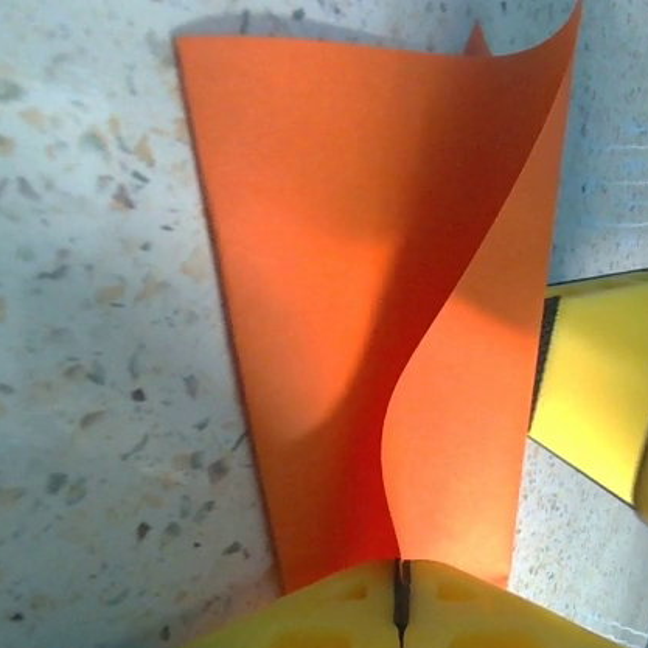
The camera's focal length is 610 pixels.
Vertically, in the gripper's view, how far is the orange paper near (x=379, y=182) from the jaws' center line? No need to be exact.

In the wrist view, the vertical jog that puts the tool tip in line with the orange paper is 0.06 m up.

